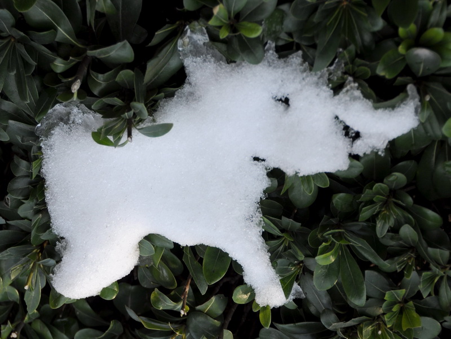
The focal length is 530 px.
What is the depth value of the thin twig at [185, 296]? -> 54.5 cm.
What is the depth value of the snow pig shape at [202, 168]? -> 49.7 cm.
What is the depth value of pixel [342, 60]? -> 44.1 cm.
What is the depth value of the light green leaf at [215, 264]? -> 51.6 cm.
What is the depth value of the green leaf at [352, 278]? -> 48.6 cm.
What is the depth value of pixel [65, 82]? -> 49.0 cm.
